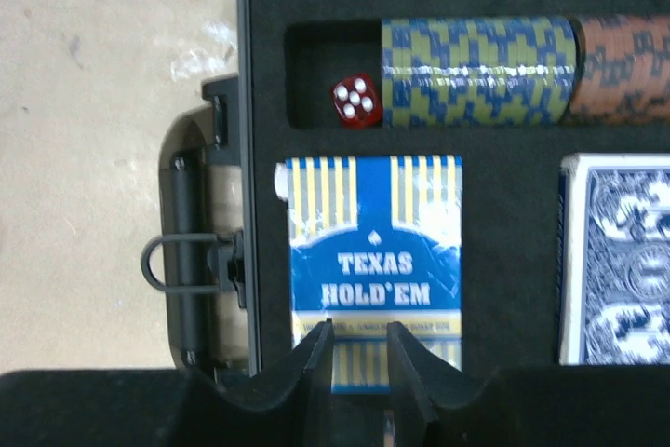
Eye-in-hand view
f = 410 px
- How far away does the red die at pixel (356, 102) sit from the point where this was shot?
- 16.2 centimeters.
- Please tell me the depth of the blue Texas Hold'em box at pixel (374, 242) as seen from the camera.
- 15.2 centimeters.
